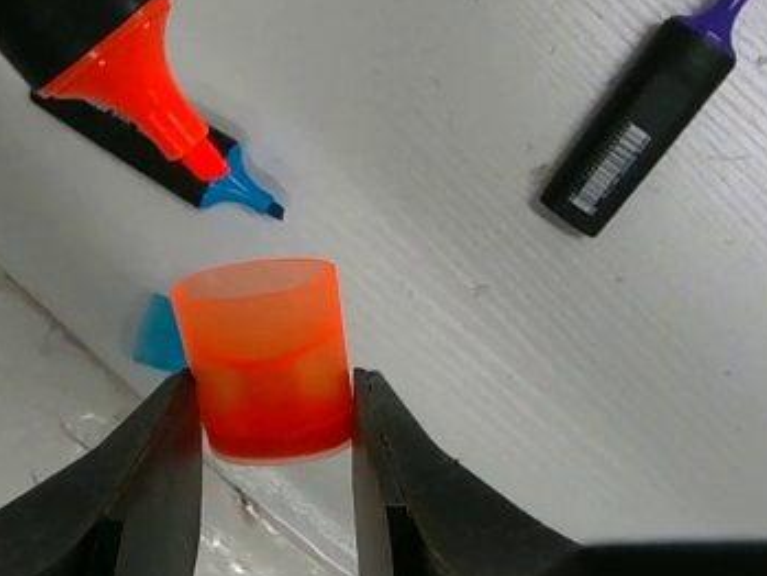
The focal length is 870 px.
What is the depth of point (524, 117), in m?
0.302
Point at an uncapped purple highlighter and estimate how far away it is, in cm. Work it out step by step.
Position in the image: (647, 119)
Edge pixels: (626, 71), (690, 122)
Size in pixels = √((690 - 626)² + (122 - 71)²) = 82 px
Physical size ≈ 2.7 cm
Depth = focal length × physical size / size in pixels = 870 × 2.7 / 82 = 28.6 cm
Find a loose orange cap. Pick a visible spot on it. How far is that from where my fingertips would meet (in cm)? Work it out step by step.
Where the fingertips would meet: at (279, 391), depth ≈ 14.9 cm
Loose orange cap: at (262, 357), depth ≈ 13.4 cm
Forward = object depth - fingertip depth = 13.4 - 14.9 = -1.5 cm
Right of the fingertips ≈ -0.2 cm
Down from the fingertips ≈ -0.7 cm
Total distance = √(forward² + right² + down²) = √((-1.5)² + (-0.2)² + (-0.7)²) = 1.7 cm
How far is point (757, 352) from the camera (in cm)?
30.8
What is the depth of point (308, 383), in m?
0.136
